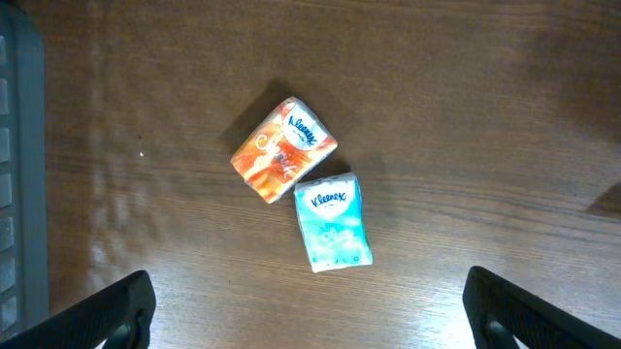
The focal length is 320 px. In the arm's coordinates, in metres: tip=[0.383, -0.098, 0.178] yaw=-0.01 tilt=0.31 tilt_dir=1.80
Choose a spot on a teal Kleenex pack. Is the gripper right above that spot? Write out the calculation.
Teal Kleenex pack: pixel (328, 198)
Spot straight below the gripper: (325, 186)
Error right in the picture ≈ 0.003 m
Error up in the picture ≈ -0.009 m
Picture right, in the arm's axes = (cos(yaw), sin(yaw)) = (cos(-0.01), sin(-0.01)) = (1.000, -0.010)
Picture up, in the arm's axes = (-sin(yaw), cos(yaw)) = (0.010, 1.000)
Move = error right × picture right + error up × picture up = 0.003 × (1.000, -0.010) + (-0.009) × (0.010, 1.000) = (0.003, -0.009) m
New position = tip + move = (0.383, -0.098) + (0.003, -0.009) = (0.386, -0.107) m
Distance to move = √(0.003² + (-0.009)²) = 0.009 m
Lined up (within 0.02 m)? 0.009 < 0.02, so yes
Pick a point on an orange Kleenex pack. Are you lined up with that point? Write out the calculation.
Orange Kleenex pack: pixel (289, 143)
Spot straight below the gripper: (325, 186)
Error right in the picture ≈ -0.029 m
Error up in the picture ≈ 0.034 m
Picture right, in the arm's axes = (cos(yaw), sin(yaw)) = (cos(-0.01), sin(-0.01)) = (1.000, -0.010)
Picture up, in the arm's axes = (-sin(yaw), cos(yaw)) = (0.010, 1.000)
Move = error right × picture right + error up × picture up = -0.029 × (1.000, -0.010) + 0.034 × (0.010, 1.000) = (-0.029, 0.034) m
New position = tip + move = (0.383, -0.098) + (-0.029, 0.034) = (0.354, -0.064) m
Distance to move = √((-0.029)² + 0.034²) = 0.045 m
Lined up (within 0.02 m)? 0.045 ≥ 0.02, so no
